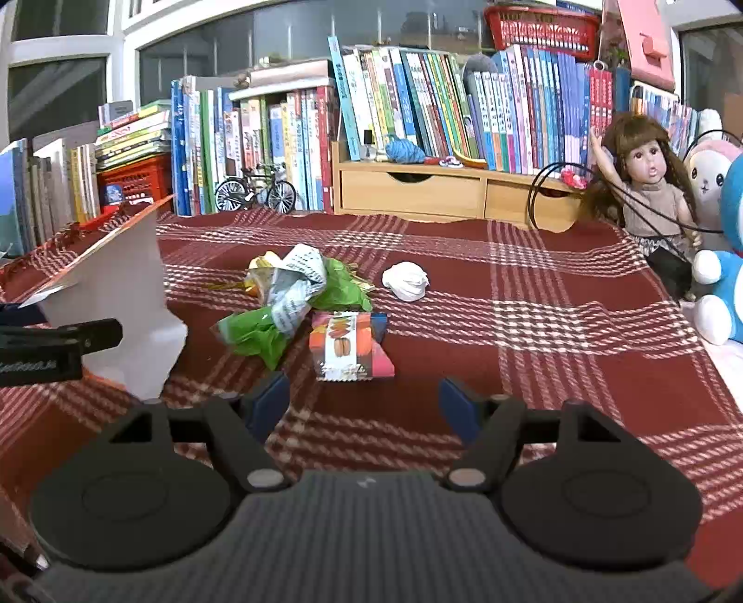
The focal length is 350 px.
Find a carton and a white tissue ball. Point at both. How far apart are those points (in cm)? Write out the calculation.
Carton: at (121, 297), depth ≈ 22.0 cm
White tissue ball: at (406, 280), depth ≈ 30.0 cm
Gap in the image plane ≈ 22.6 cm
Depth gap = 30.0 - 22.0 = 8.0 cm
Distance = sqrt(gap in the image plane^2 + depth gap^2) = sqrt(22.6^2 + 8.0^2) = 24.0 cm
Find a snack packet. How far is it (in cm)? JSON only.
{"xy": [351, 346], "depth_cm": 21.0}
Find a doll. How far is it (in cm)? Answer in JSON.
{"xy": [650, 185], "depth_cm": 34.4}
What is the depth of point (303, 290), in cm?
22.9
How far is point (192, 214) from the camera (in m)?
0.645
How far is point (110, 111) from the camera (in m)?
0.673
